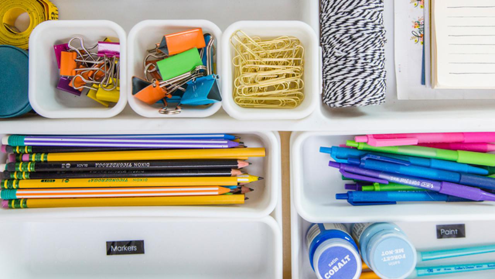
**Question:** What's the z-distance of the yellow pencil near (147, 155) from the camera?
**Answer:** 0.309 m

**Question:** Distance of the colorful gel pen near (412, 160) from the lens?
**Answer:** 0.322 m

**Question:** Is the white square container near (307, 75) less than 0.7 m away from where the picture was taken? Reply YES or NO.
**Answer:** YES

